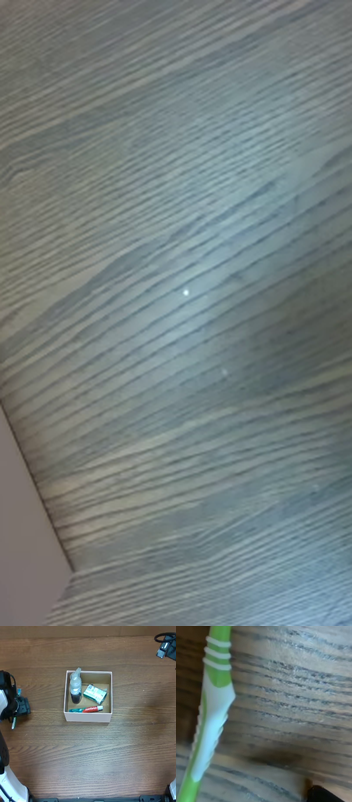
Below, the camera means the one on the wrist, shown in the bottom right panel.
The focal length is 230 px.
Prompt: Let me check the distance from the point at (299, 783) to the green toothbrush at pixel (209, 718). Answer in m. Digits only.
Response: 0.049

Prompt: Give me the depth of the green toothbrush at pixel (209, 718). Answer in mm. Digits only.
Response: 79

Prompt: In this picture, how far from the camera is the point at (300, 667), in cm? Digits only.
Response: 8.8

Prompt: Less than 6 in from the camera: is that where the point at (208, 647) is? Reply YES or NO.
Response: YES

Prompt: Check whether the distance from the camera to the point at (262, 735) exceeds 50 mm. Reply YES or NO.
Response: YES

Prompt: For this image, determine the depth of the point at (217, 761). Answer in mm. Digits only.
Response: 94

